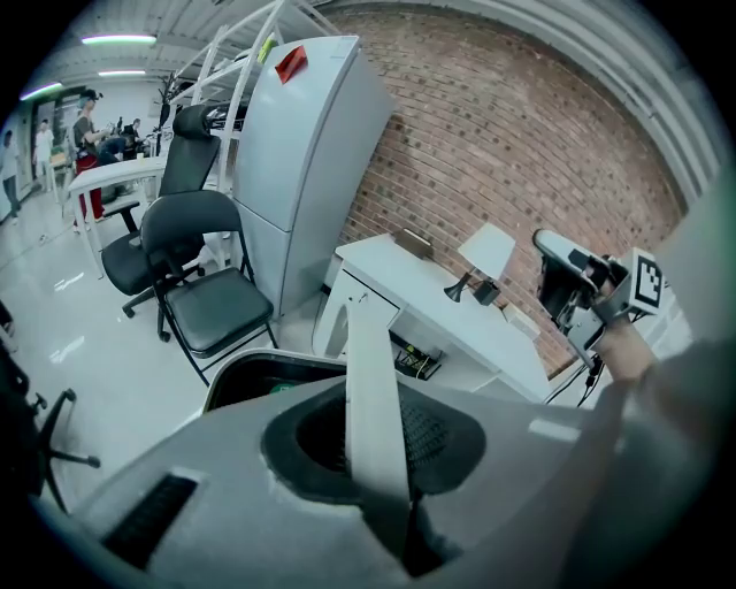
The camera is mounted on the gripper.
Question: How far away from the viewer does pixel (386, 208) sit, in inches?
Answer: 43.0 in

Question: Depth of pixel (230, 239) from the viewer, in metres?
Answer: 0.954 m

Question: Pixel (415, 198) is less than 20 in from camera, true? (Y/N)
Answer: N

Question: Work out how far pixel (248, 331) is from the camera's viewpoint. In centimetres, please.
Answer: 62.4 cm

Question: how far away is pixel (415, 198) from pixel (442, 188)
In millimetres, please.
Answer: 172 mm

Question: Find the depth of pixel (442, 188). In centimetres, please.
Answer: 90.2 cm

